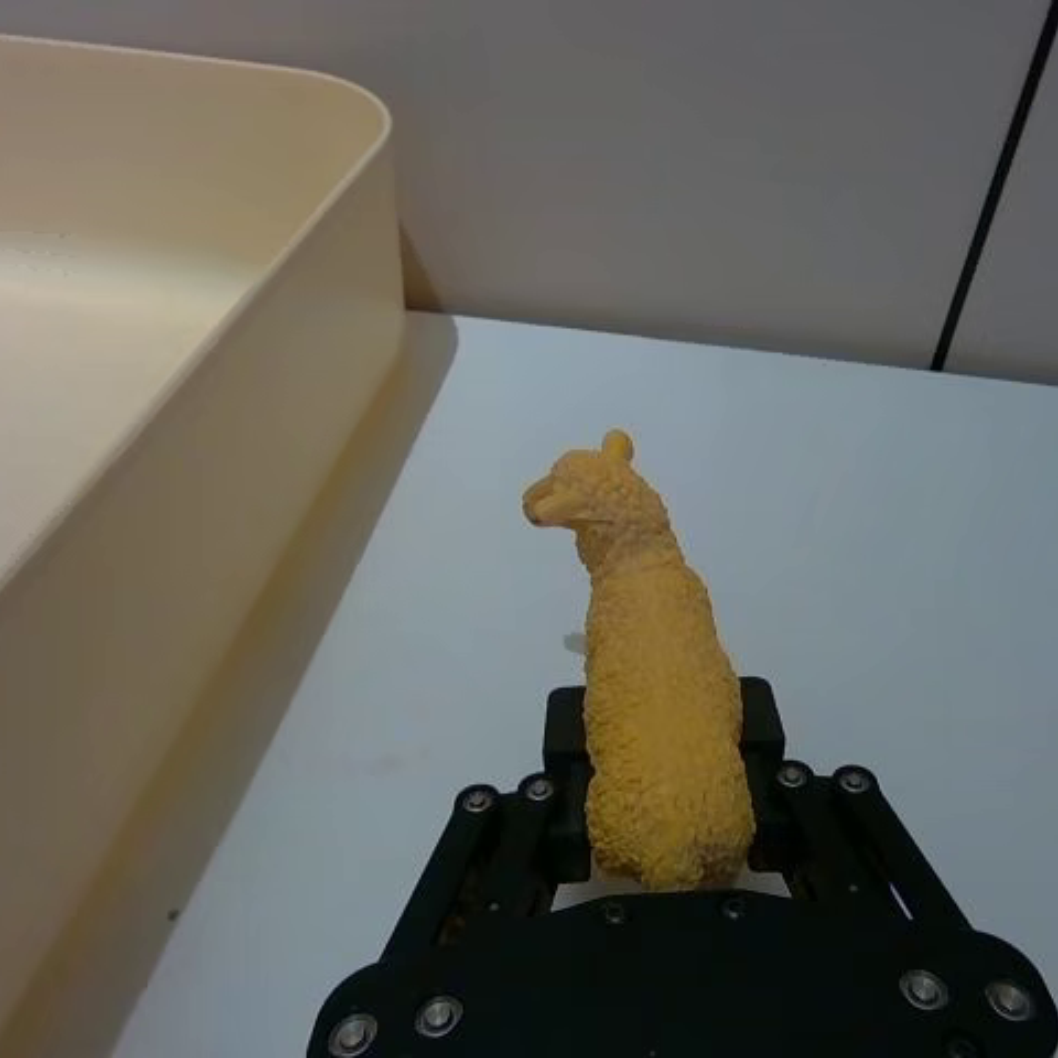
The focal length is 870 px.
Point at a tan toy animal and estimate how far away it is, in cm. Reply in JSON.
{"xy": [668, 794], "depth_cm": 14.6}
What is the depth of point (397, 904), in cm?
17.8
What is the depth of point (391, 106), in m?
0.288
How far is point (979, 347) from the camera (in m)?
0.324
